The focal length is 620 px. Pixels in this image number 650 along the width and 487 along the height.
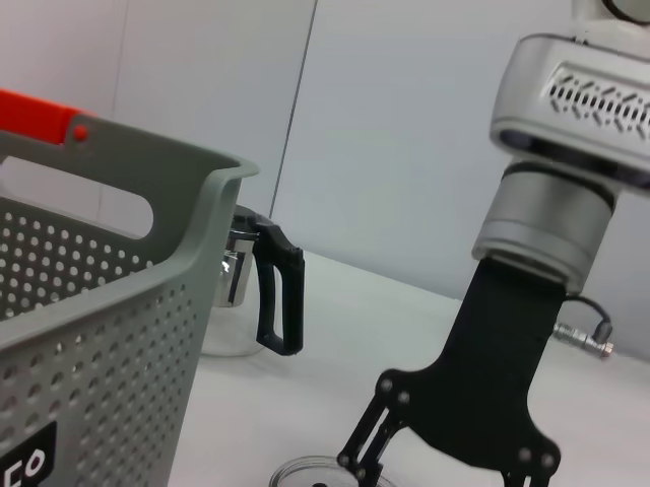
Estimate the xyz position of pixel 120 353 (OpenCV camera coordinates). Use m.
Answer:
(-0.074, 0.040, 0.232)

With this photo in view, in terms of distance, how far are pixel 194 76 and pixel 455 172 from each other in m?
0.382

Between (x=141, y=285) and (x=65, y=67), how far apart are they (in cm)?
36.6

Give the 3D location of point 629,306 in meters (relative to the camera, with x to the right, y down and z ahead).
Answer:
(0.411, 0.079, 0.826)

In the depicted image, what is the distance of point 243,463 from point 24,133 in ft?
0.799

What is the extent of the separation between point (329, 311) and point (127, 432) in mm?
455

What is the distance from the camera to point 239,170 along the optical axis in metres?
0.286

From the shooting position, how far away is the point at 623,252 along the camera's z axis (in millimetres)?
816

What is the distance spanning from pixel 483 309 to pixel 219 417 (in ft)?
0.720

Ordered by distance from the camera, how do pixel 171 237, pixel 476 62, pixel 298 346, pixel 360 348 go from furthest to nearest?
pixel 476 62 > pixel 360 348 > pixel 298 346 > pixel 171 237

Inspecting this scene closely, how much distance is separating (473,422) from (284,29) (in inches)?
26.26

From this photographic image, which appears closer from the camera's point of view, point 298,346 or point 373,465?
point 373,465

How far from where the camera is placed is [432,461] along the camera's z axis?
0.452 meters

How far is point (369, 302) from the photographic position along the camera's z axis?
770 mm

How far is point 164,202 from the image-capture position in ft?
1.150

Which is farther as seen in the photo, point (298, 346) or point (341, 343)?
point (341, 343)

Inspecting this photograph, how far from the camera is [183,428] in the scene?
1.378 feet

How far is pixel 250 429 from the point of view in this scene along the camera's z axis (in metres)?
0.437

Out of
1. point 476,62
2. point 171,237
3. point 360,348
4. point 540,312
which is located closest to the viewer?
point 540,312

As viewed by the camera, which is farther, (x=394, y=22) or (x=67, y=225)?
(x=394, y=22)

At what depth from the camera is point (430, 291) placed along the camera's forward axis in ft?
2.886

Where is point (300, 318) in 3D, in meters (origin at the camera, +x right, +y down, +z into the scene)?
(-0.015, 0.059, 0.514)

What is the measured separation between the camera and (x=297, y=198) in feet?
3.087
